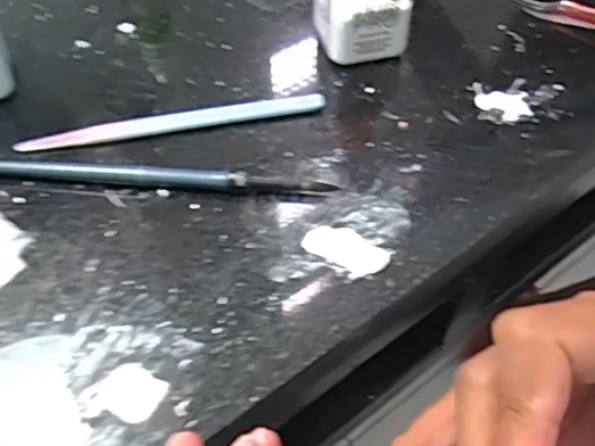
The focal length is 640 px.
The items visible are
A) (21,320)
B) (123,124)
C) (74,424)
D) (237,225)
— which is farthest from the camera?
(123,124)

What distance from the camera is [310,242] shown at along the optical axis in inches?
10.47

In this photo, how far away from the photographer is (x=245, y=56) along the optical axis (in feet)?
1.095

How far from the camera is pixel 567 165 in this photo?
0.291m

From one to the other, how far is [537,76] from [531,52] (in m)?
0.019

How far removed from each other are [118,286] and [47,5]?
0.192m

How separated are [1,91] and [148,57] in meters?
0.072

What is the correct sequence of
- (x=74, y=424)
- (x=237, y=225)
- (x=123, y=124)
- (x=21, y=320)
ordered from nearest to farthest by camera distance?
(x=74, y=424), (x=21, y=320), (x=237, y=225), (x=123, y=124)

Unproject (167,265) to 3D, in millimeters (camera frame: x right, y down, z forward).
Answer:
(-52, 17, 260)

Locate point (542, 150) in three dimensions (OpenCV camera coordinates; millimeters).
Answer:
(113, -34, 294)

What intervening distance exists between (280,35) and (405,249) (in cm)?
14.7

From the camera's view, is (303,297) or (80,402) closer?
(80,402)

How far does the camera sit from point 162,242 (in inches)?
10.48

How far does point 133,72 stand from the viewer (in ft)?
1.072

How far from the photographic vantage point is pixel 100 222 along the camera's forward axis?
0.272 m

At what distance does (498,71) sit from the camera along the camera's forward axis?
32.8cm

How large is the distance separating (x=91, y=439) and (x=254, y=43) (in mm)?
212

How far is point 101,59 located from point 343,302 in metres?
0.184

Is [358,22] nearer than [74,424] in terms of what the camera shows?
No

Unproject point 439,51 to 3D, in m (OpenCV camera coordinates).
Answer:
(0.075, -0.090, 0.336)

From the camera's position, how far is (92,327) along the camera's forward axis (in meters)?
0.243

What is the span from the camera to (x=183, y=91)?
31.9cm

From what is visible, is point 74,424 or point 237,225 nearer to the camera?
point 74,424
